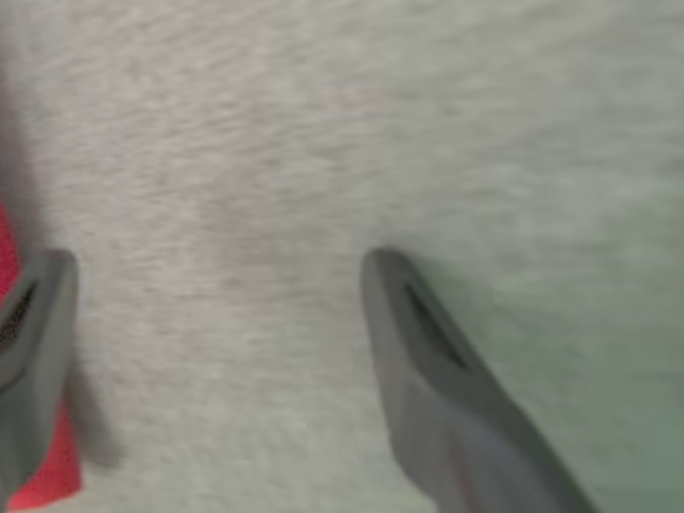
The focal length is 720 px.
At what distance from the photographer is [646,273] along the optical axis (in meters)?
0.08

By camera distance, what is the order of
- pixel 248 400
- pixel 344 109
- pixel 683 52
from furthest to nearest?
pixel 248 400 > pixel 344 109 > pixel 683 52

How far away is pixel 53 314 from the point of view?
91mm

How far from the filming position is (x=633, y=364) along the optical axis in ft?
0.28

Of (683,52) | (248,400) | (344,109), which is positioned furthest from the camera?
(248,400)

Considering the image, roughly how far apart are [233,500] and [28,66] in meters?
0.09

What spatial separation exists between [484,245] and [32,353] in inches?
2.23

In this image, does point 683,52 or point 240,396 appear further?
point 240,396

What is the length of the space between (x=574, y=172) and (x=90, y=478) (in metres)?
0.12

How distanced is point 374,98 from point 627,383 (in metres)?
0.04

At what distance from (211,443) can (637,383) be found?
7.3 centimetres

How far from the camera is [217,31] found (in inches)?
4.10

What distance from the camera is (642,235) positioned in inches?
3.26

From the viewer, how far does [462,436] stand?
0.08 metres

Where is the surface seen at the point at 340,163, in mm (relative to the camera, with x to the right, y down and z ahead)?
(0, -13, 99)

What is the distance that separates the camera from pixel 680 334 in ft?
0.27

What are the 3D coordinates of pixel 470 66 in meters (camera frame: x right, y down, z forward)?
(0.015, -0.022, 0.087)

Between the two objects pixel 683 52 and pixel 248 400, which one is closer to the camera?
pixel 683 52

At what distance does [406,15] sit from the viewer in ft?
0.29

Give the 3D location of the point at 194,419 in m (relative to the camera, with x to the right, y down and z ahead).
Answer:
(-0.027, 0.030, 0.131)

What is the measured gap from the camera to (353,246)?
0.334ft
